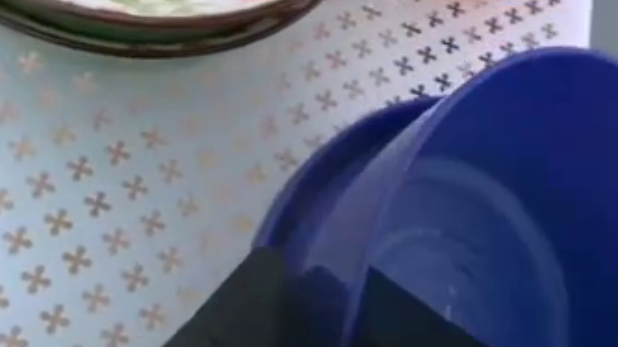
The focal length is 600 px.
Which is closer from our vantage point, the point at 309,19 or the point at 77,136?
the point at 77,136

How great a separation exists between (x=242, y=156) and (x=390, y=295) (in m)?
0.10

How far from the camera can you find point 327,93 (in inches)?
7.81

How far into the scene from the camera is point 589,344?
0.15 m

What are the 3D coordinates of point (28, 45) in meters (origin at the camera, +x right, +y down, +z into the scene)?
(-0.081, -0.037, 0.166)

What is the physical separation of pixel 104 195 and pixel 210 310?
0.317ft

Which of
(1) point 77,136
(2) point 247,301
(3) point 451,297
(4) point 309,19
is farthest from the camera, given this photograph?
(4) point 309,19

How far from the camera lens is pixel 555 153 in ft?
0.45

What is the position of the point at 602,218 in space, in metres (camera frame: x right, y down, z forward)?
(0.066, 0.010, 0.143)

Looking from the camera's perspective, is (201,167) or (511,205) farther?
(201,167)

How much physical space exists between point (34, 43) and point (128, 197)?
0.173 ft

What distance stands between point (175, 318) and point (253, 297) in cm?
8.7

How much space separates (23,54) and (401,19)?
0.13m

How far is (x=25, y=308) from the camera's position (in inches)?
5.81

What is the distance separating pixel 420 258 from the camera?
0.461 ft

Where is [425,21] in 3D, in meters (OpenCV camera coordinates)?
(0.041, -0.055, 0.222)

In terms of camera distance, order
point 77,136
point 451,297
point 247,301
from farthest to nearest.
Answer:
1. point 77,136
2. point 451,297
3. point 247,301

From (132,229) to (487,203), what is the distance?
0.09m

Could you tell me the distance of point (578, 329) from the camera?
152 millimetres

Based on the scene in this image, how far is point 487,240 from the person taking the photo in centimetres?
14.9

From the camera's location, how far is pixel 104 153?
0.545 feet

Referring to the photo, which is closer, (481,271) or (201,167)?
(481,271)

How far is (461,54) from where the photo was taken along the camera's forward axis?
225 mm
